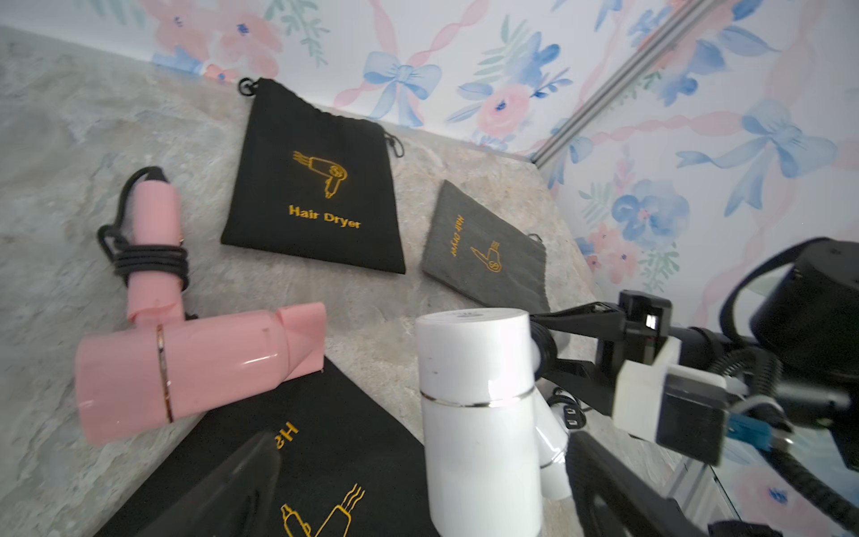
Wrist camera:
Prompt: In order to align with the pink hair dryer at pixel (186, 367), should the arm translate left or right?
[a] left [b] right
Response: a

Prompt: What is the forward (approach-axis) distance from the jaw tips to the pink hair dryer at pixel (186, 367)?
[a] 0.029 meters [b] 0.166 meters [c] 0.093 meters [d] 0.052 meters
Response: c

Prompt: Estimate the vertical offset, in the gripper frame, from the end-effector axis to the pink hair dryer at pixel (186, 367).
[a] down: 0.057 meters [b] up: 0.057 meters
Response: a

